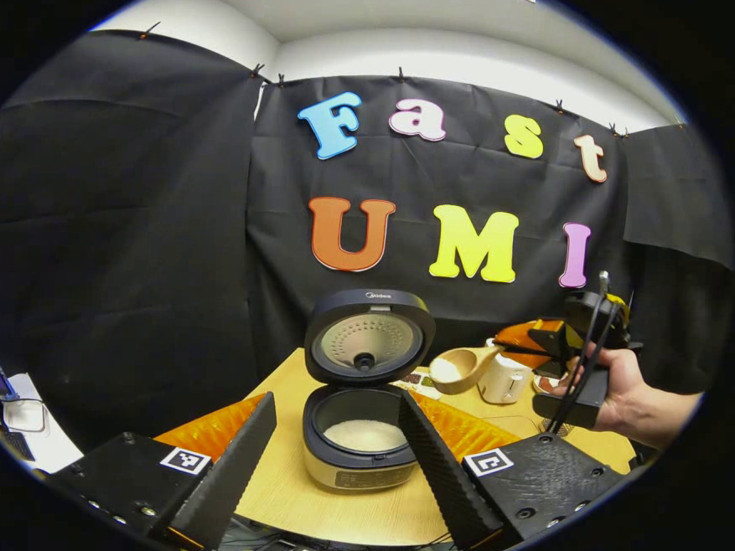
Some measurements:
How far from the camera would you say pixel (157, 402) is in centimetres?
59.3
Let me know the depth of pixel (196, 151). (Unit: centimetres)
65.1
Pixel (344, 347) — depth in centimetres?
44.3
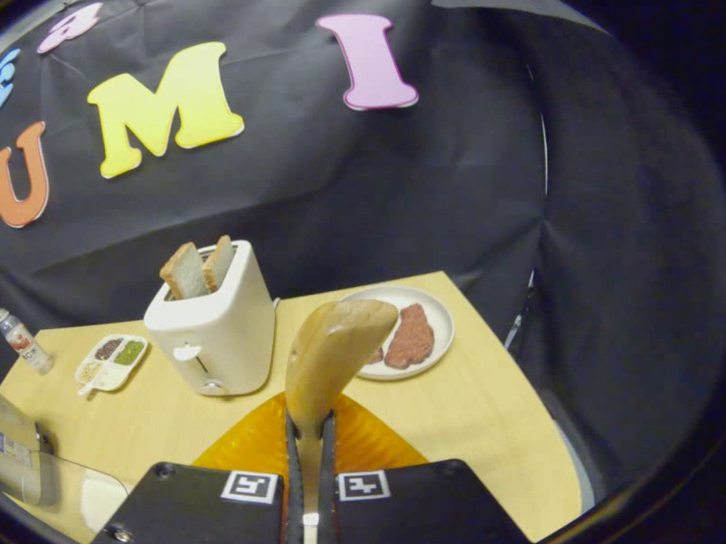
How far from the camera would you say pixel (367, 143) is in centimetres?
56.0
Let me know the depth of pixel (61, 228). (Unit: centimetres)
40.9
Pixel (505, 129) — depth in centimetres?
58.4
